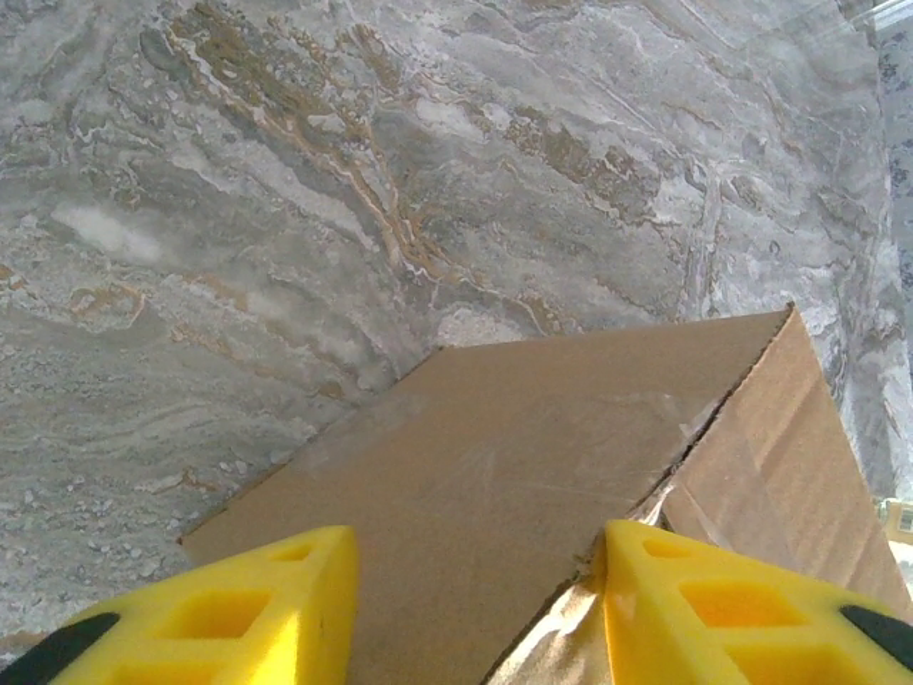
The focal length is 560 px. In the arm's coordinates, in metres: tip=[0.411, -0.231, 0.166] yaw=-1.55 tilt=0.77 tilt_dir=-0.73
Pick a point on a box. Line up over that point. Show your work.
Box: at (480, 478)
Spot straight below the gripper: (454, 546)
Gap right in the picture ≈ 0.019 m
Gap up in the picture ≈ 0.008 m
Picture right, in the arm's axes = (cos(yaw), sin(yaw)) = (cos(-1.55), sin(-1.55)) = (0.021, -1.000)
Picture up, in the arm's axes = (-sin(yaw), cos(yaw)) = (1.000, 0.021)
Move = gap right × picture right + gap up × picture up = 0.019 × (0.021, -1.000) + 0.008 × (1.000, 0.021) = (0.008, -0.019) m
New position = tip + move = (0.411, -0.231) + (0.008, -0.019) = (0.419, -0.250) m
Length of the move = √(0.008² + (-0.019)²) = 0.021 m
Lined up already (within 0.02 m)? 0.021 ≥ 0.02, so no
